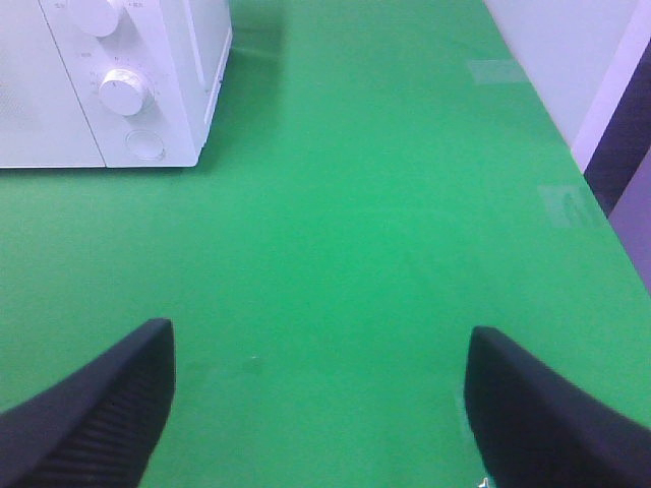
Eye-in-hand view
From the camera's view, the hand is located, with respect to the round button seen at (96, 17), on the right.
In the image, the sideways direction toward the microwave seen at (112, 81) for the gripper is left.
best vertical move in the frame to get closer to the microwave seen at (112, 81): up
